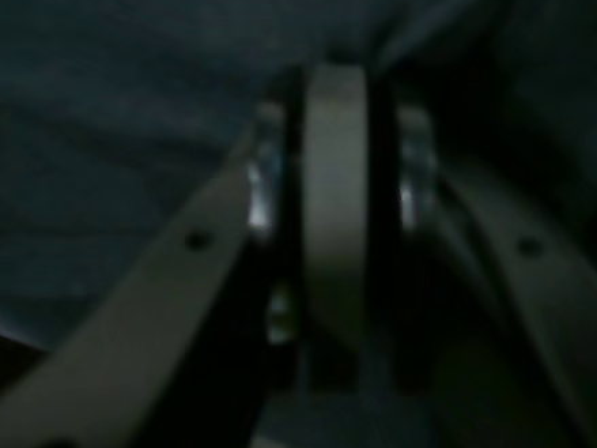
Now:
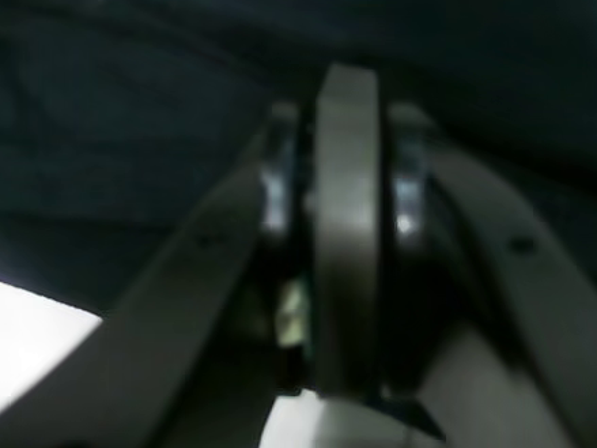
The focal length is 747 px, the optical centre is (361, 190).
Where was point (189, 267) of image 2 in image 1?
on the gripper
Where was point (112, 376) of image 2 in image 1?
on the gripper
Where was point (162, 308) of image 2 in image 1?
on the gripper
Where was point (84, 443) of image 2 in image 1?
on the gripper
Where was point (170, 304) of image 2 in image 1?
on the gripper
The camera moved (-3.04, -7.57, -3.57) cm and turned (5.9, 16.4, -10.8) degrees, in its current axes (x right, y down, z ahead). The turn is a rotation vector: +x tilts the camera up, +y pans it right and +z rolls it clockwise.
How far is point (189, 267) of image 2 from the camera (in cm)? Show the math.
Same point in image 1: it moves with the camera, so can't triangulate
Depth by eye ≈ 8.2 cm
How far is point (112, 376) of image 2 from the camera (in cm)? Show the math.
Same point in image 1: it moves with the camera, so can't triangulate
Depth by eye ≈ 6.6 cm
